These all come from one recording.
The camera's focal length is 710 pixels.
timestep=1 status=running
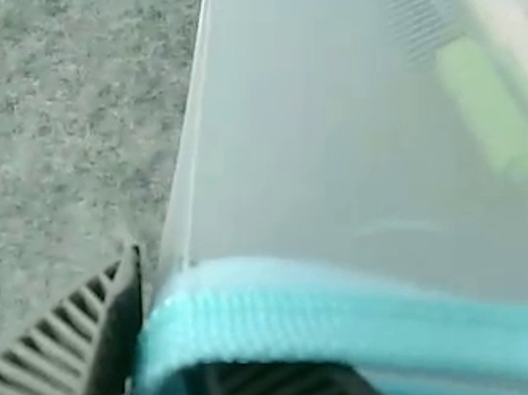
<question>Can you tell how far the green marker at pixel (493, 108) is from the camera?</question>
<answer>That's 19.3 cm.</answer>
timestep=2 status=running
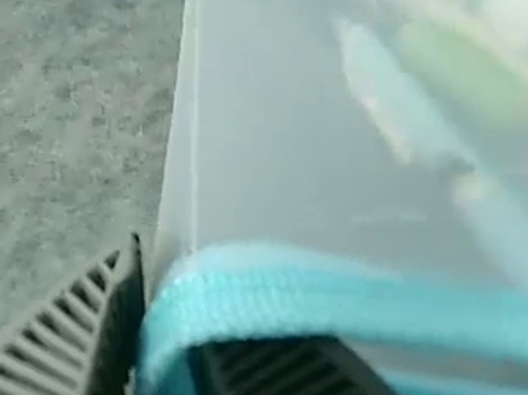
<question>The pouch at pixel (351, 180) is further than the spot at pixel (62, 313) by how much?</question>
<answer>Roughly 8.0 cm farther from the camera.</answer>
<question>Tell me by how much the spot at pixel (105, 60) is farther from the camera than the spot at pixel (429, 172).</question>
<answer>Around 3.3 cm, I think.</answer>
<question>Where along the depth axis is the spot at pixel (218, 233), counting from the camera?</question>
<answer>The depth is 17.2 cm.</answer>
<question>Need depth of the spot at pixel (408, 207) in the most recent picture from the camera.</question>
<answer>I'd say 18.2 cm.</answer>
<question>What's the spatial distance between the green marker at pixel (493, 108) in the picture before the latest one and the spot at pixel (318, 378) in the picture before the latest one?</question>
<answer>It comes to 12.1 cm.</answer>
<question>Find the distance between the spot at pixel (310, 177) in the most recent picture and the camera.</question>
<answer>Depth: 18.3 cm.</answer>
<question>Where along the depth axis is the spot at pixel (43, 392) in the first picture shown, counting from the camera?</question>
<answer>9.1 cm or so.</answer>
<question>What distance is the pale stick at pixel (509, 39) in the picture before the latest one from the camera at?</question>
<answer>Somewhere near 20.1 cm.</answer>
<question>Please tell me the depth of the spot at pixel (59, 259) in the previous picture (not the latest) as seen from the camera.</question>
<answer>18.9 cm.</answer>
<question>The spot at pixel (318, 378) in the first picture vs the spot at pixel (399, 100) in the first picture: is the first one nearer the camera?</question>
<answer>yep</answer>
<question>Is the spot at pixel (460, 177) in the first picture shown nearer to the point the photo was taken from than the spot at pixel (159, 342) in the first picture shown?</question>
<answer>nope</answer>
